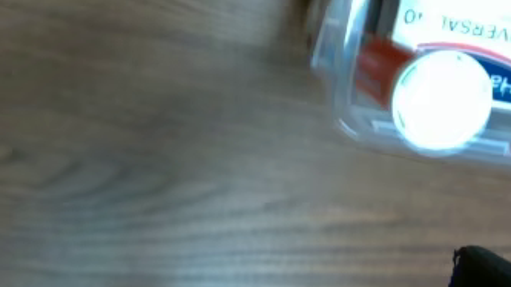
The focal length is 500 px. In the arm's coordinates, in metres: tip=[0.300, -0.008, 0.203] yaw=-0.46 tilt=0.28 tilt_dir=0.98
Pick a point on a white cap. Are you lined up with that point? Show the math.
White cap: pixel (442, 91)
Where the gripper would land: (195, 81)
Offset right in the image: about 0.080 m
Offset up in the image: about 0.021 m
Image right, in the arm's axes = (cos(yaw), sin(yaw)) = (cos(-0.46), sin(-0.46)) = (0.896, -0.444)
Image up, in the arm's axes = (-sin(yaw), cos(yaw)) = (0.444, 0.896)
Move = offset right * image right + offset up * image up = 0.080 * (0.896, -0.444) + 0.021 * (0.444, 0.896) = (0.081, -0.017) m
Target = tip + move = (0.300, -0.008) + (0.081, -0.017) = (0.381, -0.025) m
Length of the move = sqrt(0.081^2 + (-0.017)^2) = 0.083 m
Lined up (within 0.02 m)? 0.083 >= 0.02, so no
